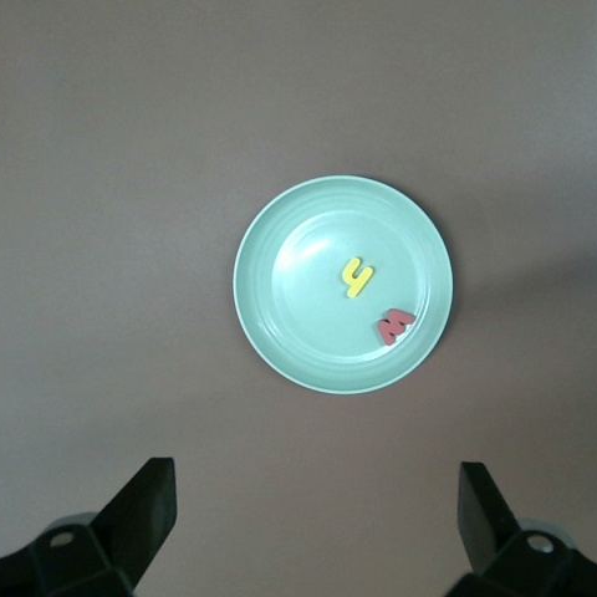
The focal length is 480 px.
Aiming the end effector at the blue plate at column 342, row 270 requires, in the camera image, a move up.
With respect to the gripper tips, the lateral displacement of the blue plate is 0.004 metres to the right.
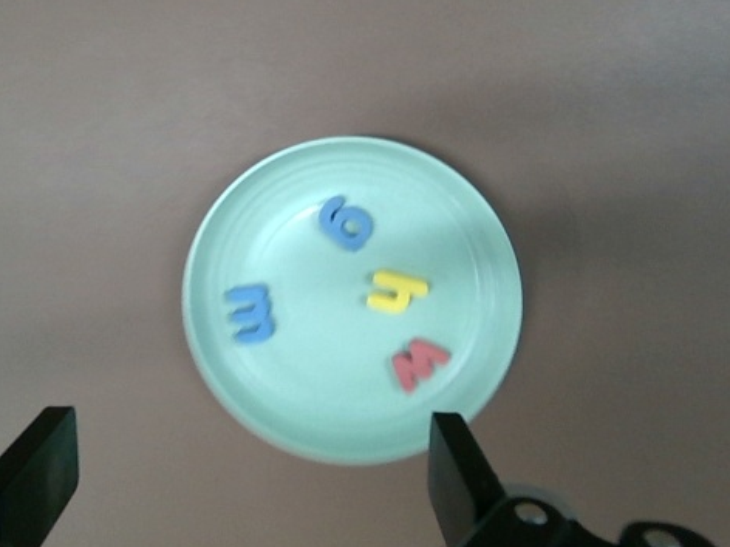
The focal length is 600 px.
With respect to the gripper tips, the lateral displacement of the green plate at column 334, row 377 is 0.037 metres to the right.
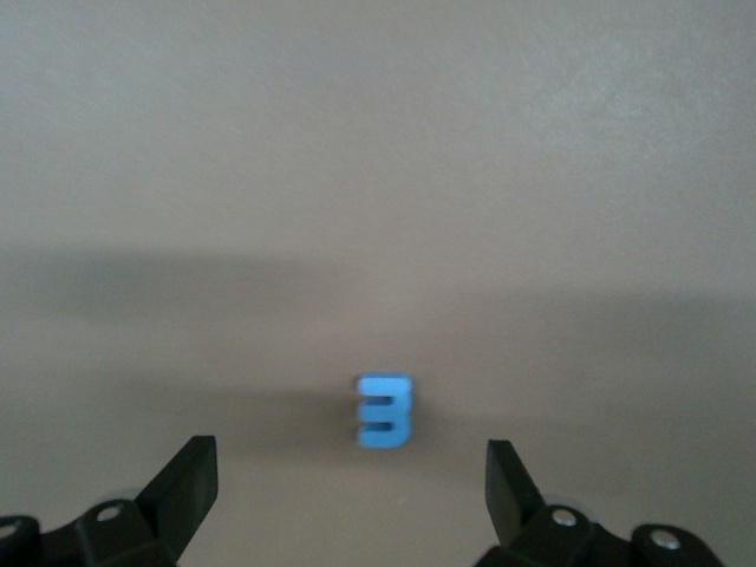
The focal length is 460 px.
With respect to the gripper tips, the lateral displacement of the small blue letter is 0.012 metres to the right.
